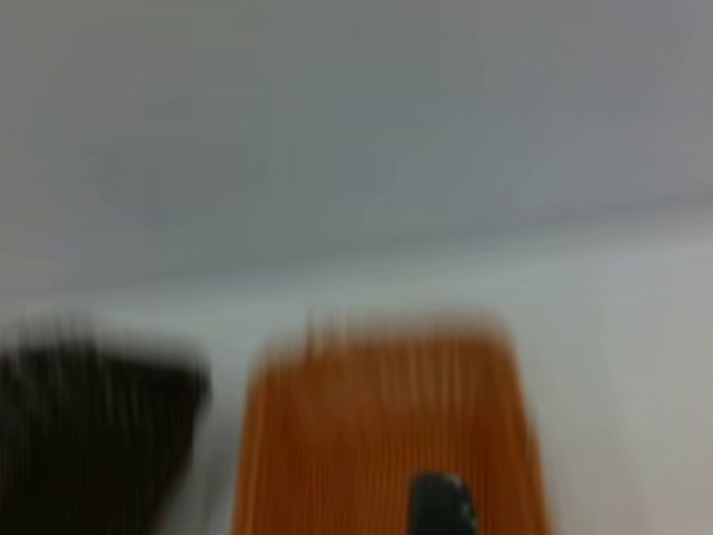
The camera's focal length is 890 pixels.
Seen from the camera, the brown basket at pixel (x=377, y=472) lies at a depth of 0.65 meters.
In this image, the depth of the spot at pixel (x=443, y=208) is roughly 0.79 meters.
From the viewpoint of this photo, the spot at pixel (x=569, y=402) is 0.67 meters away.
